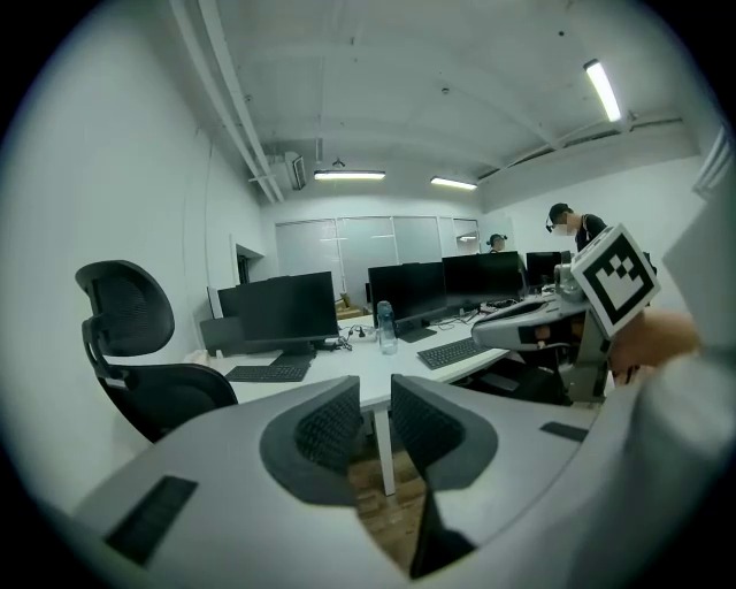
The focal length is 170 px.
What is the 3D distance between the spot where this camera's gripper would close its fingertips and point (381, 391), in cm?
52.1

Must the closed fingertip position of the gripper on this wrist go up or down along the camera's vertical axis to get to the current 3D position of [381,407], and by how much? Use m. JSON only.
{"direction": "down", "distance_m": 0.342}

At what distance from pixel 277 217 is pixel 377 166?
2.401m

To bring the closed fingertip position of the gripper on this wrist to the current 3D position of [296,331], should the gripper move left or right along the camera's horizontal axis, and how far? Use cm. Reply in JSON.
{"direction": "left", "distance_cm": 38.2}

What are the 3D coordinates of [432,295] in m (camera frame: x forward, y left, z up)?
(1.058, -0.387, -0.014)

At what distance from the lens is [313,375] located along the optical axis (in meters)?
0.685

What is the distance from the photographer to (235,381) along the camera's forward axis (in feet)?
2.022

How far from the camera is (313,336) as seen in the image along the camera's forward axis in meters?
0.815

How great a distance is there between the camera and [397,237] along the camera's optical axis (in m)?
3.522

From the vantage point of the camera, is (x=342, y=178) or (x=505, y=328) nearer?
(x=505, y=328)

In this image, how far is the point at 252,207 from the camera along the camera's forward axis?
241.3 cm

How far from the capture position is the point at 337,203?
320.8 cm

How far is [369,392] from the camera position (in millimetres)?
546

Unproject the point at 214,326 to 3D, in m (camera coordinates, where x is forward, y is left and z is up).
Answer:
(0.860, 0.981, -0.209)

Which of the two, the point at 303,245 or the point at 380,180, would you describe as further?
the point at 380,180

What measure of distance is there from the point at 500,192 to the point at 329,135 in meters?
4.109

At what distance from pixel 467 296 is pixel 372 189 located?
3194 millimetres

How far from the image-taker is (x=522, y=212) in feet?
9.931

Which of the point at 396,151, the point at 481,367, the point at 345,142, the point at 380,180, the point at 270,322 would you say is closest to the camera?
the point at 481,367

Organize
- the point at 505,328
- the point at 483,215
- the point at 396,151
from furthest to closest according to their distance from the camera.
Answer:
the point at 483,215 → the point at 396,151 → the point at 505,328

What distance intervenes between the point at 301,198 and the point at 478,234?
441.7 cm

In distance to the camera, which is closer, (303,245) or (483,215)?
(303,245)

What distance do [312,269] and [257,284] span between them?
2.441m

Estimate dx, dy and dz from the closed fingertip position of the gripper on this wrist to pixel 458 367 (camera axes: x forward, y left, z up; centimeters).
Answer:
(48.9, -32.7, -23.5)

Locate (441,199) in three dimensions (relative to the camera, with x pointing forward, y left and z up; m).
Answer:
(3.736, -1.677, 2.253)

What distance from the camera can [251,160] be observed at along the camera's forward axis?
163.7 centimetres

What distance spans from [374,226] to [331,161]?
161.4 cm
